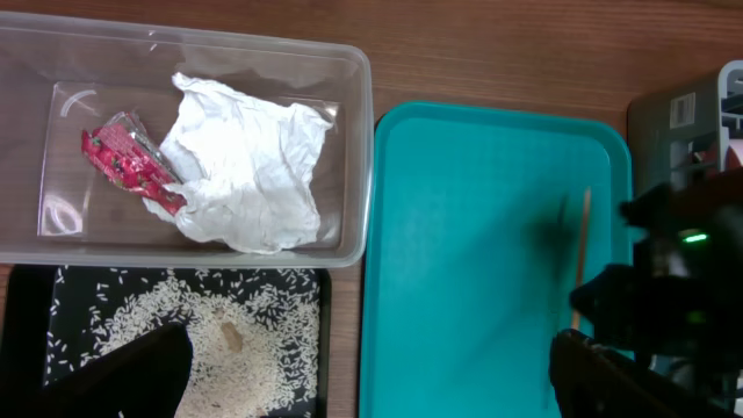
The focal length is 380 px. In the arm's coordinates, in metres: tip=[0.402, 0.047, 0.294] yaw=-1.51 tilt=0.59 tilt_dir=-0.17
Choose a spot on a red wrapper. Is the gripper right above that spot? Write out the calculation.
Red wrapper: pixel (120, 150)
Where the gripper would land: (328, 276)
Gap right in the picture ≈ -0.193 m
Gap up in the picture ≈ 0.115 m
Picture right, in the arm's axes = (cos(yaw), sin(yaw)) = (cos(-1.51), sin(-1.51)) = (0.061, -0.998)
Picture up, in the arm's axes = (-sin(yaw), cos(yaw)) = (0.998, 0.061)
Move = gap right · picture right + gap up · picture up = -0.193 · (0.061, -0.998) + 0.115 · (0.998, 0.061) = (0.103, 0.200) m
New position = tip + move = (0.402, 0.047) + (0.103, 0.200) = (0.505, 0.247) m
Distance to move = √(0.103² + 0.200²) = 0.225 m
Lined up (within 0.02 m)? 0.225 ≥ 0.02, so no
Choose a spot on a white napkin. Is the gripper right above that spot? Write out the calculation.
White napkin: pixel (240, 145)
Where the gripper would land: (328, 276)
Gap right in the picture ≈ -0.089 m
Gap up in the picture ≈ 0.129 m
Picture right, in the arm's axes = (cos(yaw), sin(yaw)) = (cos(-1.51), sin(-1.51)) = (0.061, -0.998)
Picture up, in the arm's axes = (-sin(yaw), cos(yaw)) = (0.998, 0.061)
Move = gap right · picture right + gap up · picture up = -0.089 · (0.061, -0.998) + 0.129 · (0.998, 0.061) = (0.123, 0.097) m
New position = tip + move = (0.402, 0.047) + (0.123, 0.097) = (0.525, 0.144) m
Distance to move = √(0.123² + 0.097²) = 0.157 m
Lined up (within 0.02 m)? 0.157 ≥ 0.02, so no
